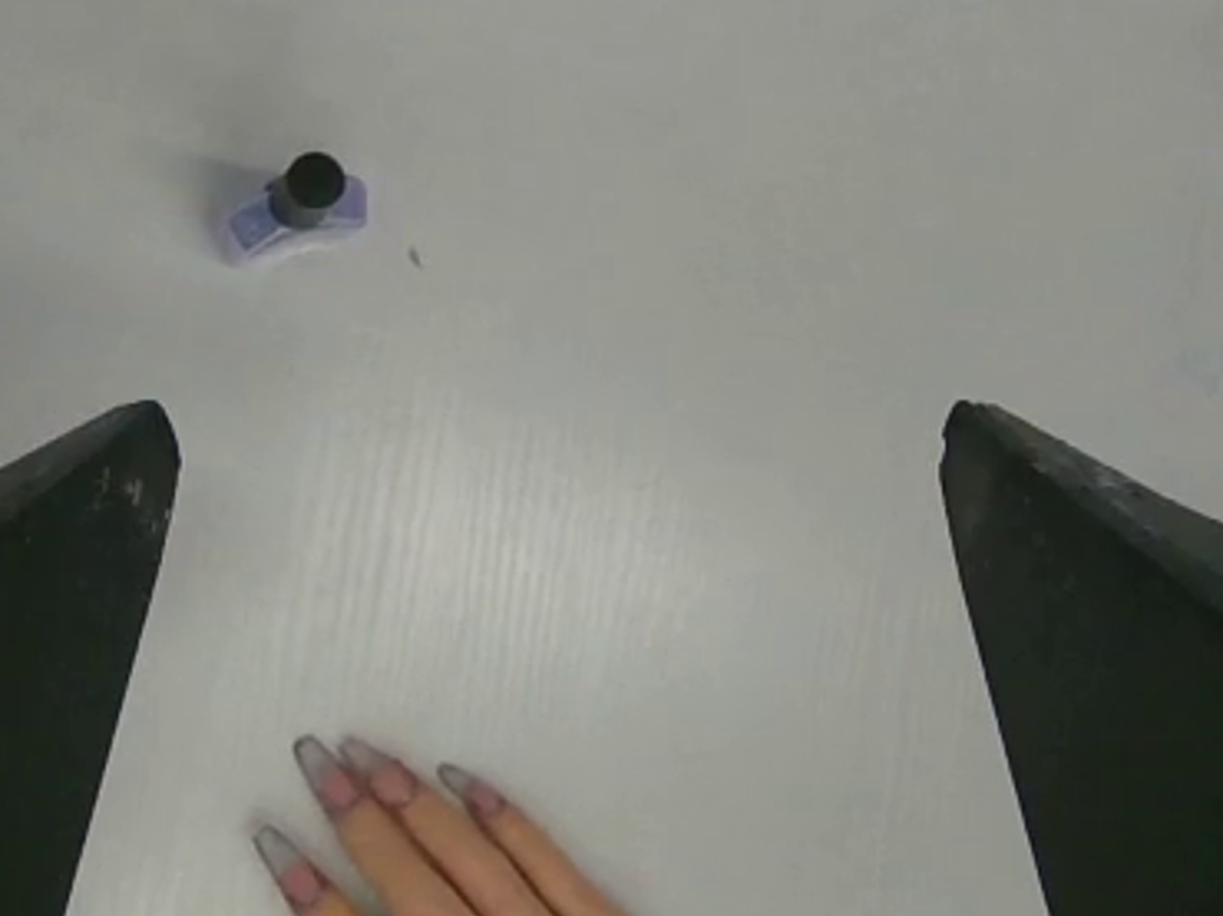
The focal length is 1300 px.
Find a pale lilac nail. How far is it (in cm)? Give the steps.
Location: (322, 768)
Edge pixels: (299, 745), (353, 808)
Span in the image = √((353 − 299)² + (808 − 745)²) = 83 px
True span ≈ 2.3 cm
Depth = focal length × true span ÷ span in the image = 1300 × 2.3 ÷ 83 = 36.0 cm
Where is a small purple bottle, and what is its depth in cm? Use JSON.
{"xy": [315, 206], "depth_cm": 32.0}
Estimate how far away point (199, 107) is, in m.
0.380
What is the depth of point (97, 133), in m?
0.369
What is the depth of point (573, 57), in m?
0.422
